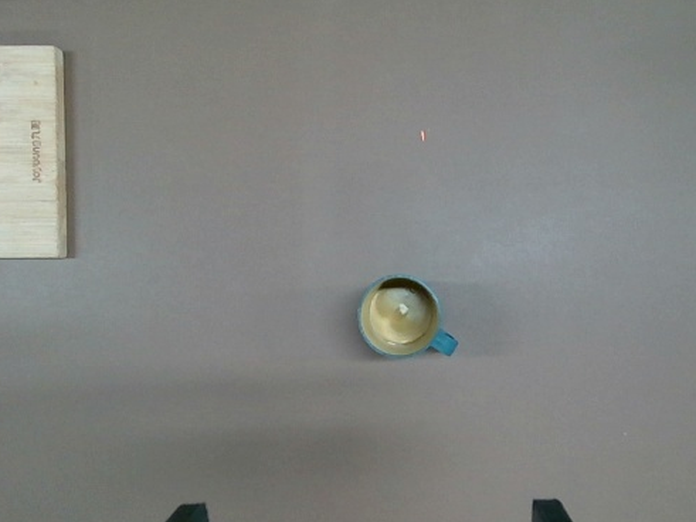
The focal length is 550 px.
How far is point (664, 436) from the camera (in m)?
0.629
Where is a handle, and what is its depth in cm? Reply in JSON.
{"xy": [442, 343], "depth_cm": 60.6}
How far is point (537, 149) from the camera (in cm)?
62.4
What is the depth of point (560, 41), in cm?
62.0
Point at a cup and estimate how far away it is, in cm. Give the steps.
Position in the image: (399, 315)
Edge pixels: (357, 317), (441, 314)
Span in pixels = √((441 - 357)² + (317 - 314)²) = 84 px
Physical span ≈ 9.2 cm
Distance = focal length × physical span / span in pixels = 550 × 9.2 / 84 = 60.2 cm
